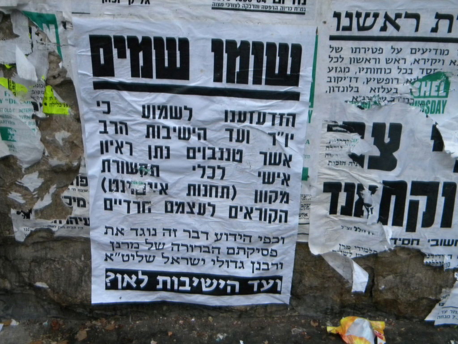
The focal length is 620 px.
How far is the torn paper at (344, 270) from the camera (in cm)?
151.3
